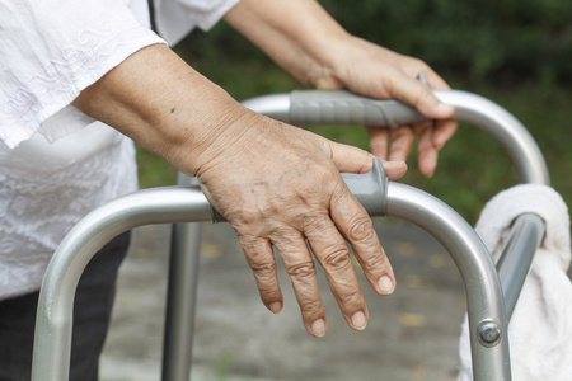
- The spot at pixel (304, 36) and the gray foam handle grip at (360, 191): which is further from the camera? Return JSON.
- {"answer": "spot at pixel (304, 36)"}
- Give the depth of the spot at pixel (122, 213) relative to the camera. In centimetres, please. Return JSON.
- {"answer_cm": 84.6}
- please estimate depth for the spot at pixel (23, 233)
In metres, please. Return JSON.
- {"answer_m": 1.027}
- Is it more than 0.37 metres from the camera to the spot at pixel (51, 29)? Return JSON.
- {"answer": true}
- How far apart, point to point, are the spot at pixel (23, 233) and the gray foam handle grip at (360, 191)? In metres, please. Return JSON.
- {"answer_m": 0.315}
